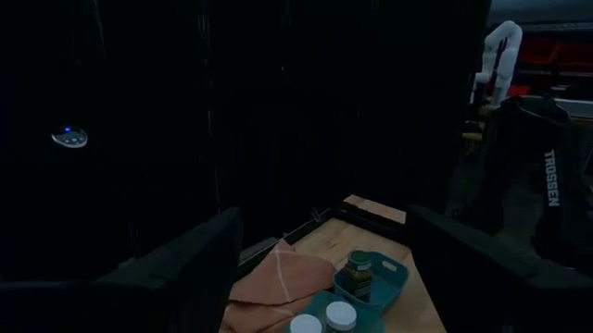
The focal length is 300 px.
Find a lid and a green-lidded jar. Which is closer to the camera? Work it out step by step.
Lid: at (340, 313), depth ≈ 44.4 cm
Green-lidded jar: at (359, 274), depth ≈ 56.3 cm
Depths: 44.4 < 56.3
Answer: lid
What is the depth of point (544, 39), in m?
3.357
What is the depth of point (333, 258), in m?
0.743
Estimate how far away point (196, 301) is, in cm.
7.0
